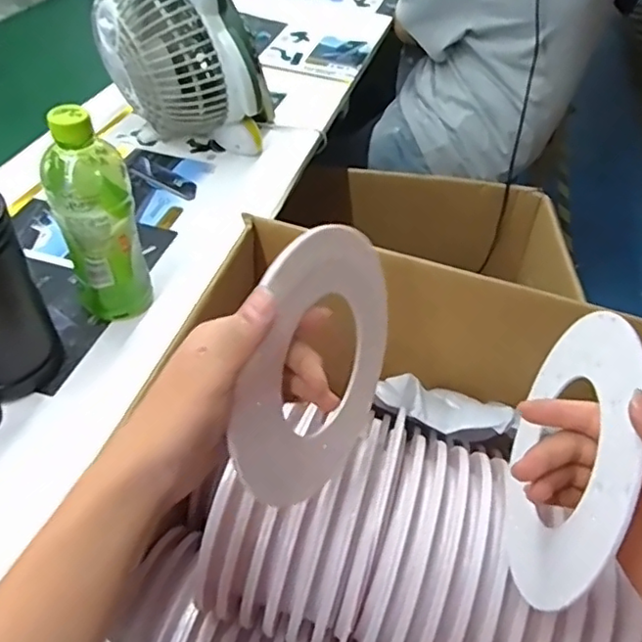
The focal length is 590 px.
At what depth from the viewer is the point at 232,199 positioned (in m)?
0.73

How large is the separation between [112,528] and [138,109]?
0.58m

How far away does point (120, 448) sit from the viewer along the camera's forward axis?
33.5 cm

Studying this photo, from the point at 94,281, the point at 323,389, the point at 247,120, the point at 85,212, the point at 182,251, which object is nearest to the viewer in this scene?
the point at 323,389

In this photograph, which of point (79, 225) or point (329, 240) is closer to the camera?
point (329, 240)

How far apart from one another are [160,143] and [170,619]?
0.57 meters

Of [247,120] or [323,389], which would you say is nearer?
[323,389]

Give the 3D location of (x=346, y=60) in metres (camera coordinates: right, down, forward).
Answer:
(0.046, -0.469, 1.018)

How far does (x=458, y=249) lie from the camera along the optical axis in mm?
1103

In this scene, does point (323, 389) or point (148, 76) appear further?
point (148, 76)

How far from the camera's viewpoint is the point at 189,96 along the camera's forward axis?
707 millimetres

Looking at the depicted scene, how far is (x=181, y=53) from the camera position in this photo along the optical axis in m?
0.67

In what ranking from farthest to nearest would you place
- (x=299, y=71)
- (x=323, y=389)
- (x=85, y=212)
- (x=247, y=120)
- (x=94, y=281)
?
(x=299, y=71)
(x=247, y=120)
(x=94, y=281)
(x=85, y=212)
(x=323, y=389)

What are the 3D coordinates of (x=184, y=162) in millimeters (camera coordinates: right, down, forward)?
(-179, -211, 782)

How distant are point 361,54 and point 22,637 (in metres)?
0.99

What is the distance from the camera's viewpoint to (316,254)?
15.27 inches

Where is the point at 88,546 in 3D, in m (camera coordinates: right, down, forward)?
(-0.114, 0.111, 0.317)

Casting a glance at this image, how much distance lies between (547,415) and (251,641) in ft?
1.12

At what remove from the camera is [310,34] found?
108.5 cm

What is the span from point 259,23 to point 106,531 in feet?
3.35

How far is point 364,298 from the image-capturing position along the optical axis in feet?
1.48

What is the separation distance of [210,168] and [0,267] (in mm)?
380

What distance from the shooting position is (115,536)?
32.2 cm
